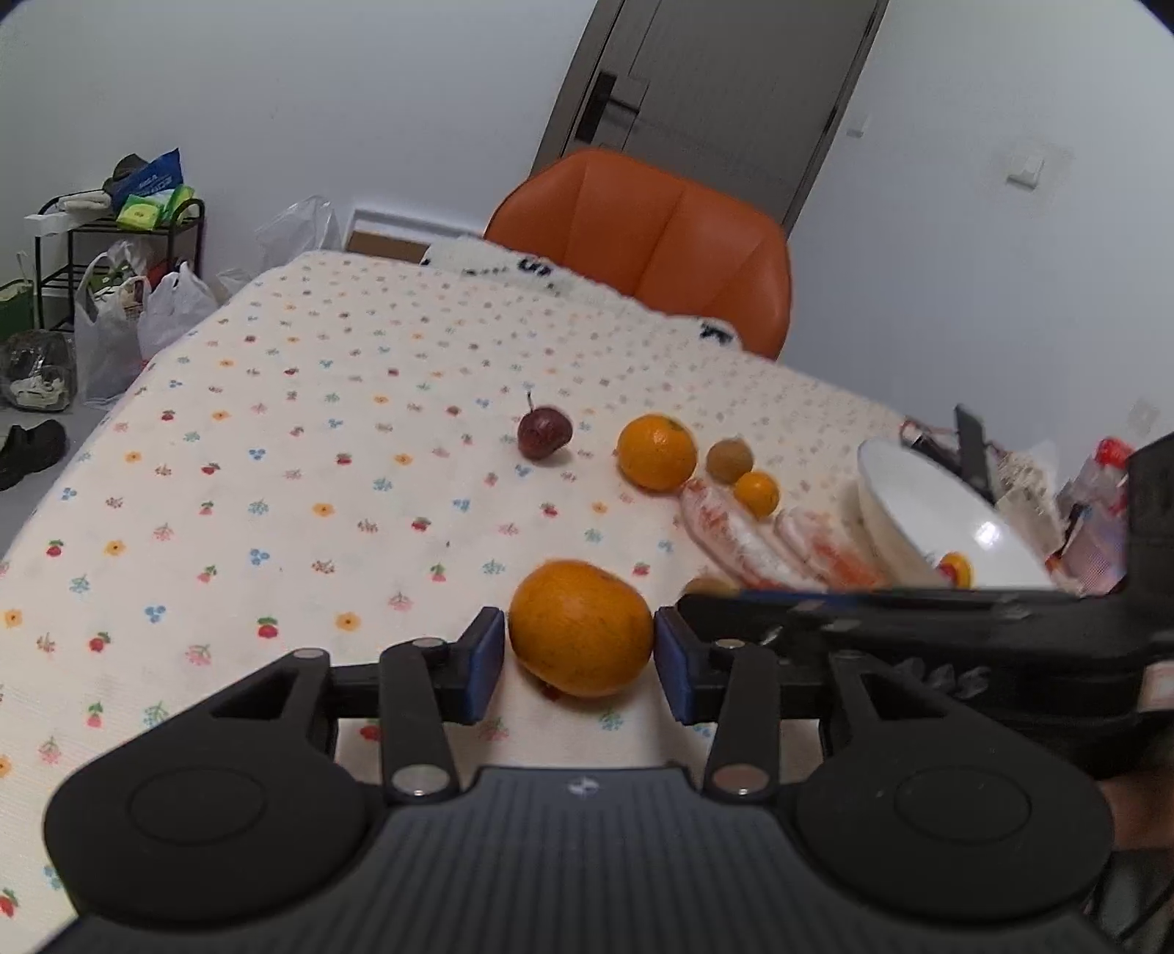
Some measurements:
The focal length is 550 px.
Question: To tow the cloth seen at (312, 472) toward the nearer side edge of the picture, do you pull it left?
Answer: Yes.

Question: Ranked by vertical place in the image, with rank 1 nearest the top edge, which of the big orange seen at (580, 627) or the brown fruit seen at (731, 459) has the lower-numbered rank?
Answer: The brown fruit.

